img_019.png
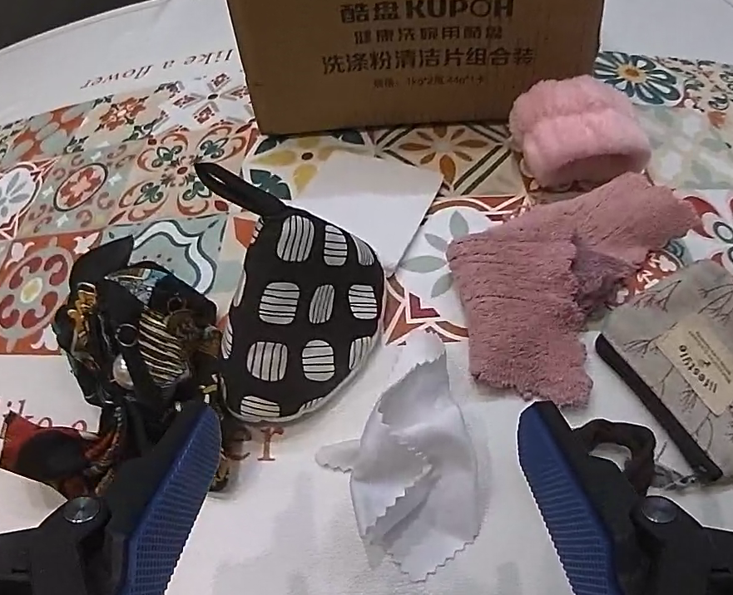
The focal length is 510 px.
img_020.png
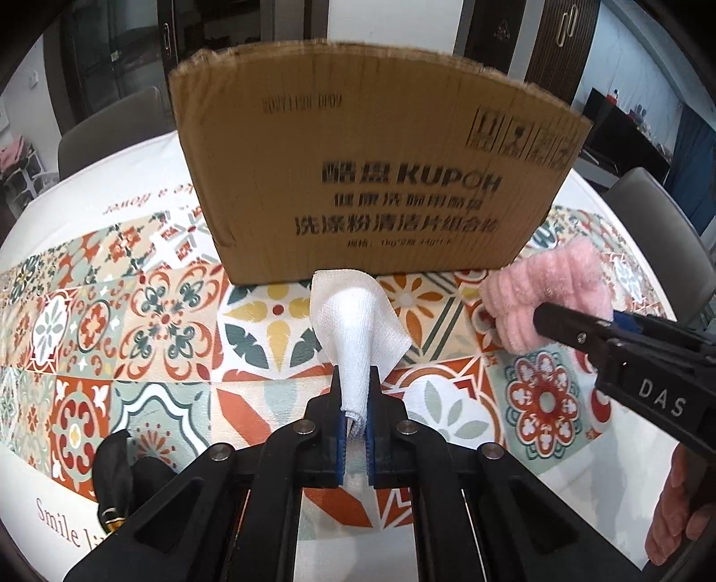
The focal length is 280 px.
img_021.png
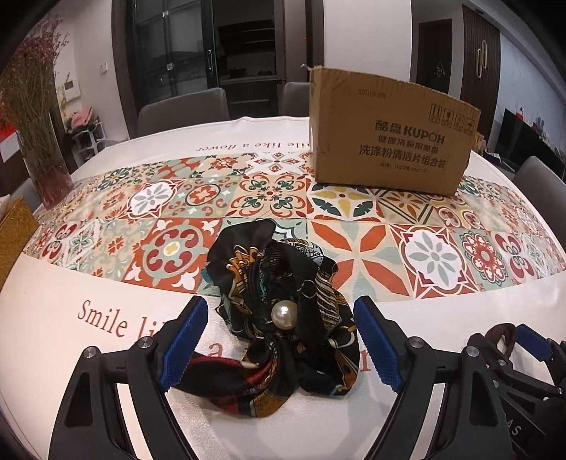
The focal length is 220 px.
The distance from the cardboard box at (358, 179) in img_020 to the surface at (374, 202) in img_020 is 18 millimeters.
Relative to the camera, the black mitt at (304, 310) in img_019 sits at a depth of 202 millimeters.
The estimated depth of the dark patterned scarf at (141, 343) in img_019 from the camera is 187 millimeters.
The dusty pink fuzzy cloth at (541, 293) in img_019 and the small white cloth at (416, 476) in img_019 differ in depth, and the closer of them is the small white cloth.
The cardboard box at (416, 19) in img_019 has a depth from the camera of 267 millimeters.
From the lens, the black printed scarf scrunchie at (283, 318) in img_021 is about 110 millimeters away.
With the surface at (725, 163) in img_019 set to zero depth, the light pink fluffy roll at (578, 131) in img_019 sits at -41 millimeters.
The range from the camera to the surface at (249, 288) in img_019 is 188 millimeters.
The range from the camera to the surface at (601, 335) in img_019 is 223 millimeters.
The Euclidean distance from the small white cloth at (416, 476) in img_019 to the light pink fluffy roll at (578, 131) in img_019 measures 200 millimeters.
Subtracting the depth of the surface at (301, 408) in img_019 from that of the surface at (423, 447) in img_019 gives -30 millimeters.
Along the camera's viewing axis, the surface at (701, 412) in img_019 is 190 millimeters out.
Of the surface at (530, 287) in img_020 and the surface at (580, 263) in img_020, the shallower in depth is the surface at (580, 263) in img_020.
